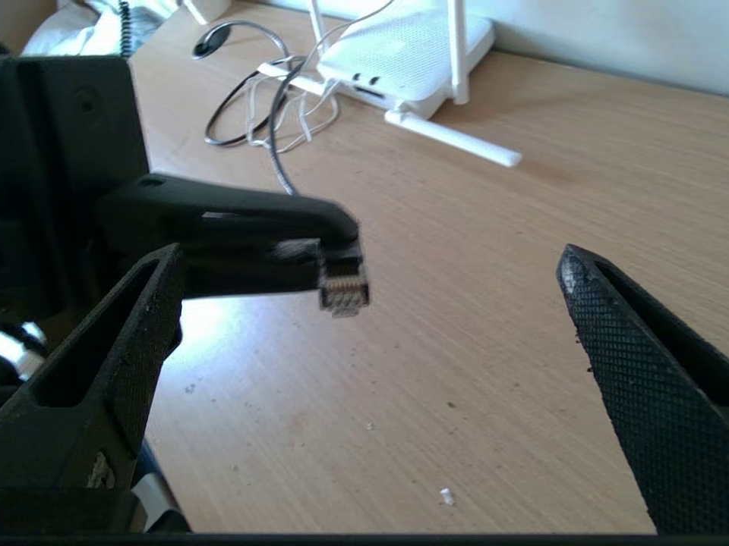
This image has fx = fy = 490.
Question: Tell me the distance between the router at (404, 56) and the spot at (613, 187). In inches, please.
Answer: 11

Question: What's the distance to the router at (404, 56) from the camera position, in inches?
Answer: 21

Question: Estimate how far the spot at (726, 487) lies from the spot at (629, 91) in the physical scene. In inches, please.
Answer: 18

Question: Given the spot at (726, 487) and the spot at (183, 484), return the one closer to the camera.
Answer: spot at (726, 487)

